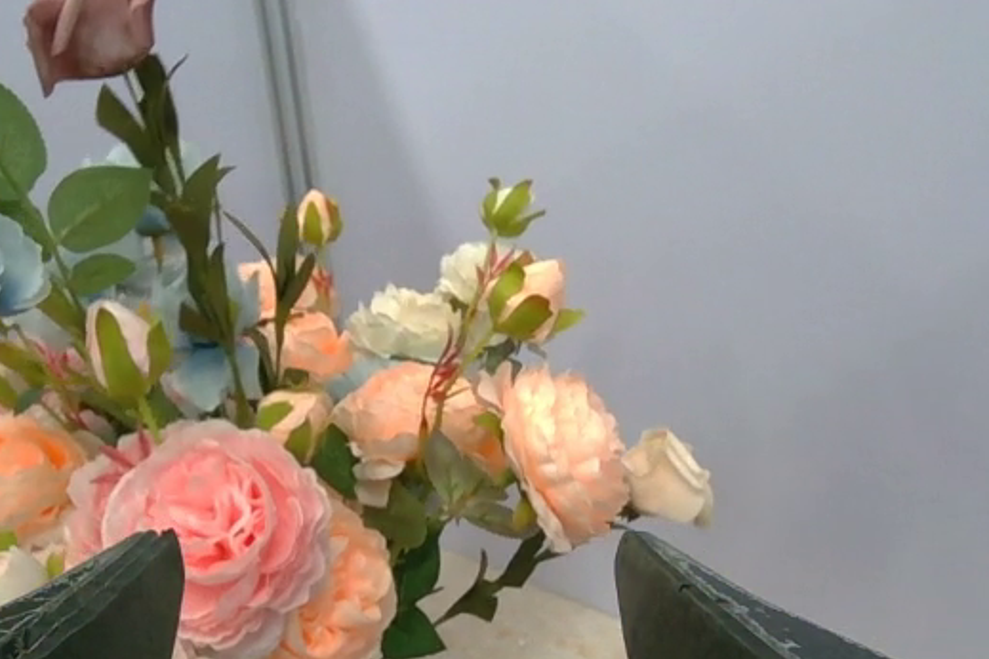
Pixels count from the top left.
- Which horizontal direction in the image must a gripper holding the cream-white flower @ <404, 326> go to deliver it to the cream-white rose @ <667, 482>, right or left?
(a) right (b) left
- a
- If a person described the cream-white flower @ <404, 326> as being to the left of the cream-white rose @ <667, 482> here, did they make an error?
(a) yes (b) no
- b
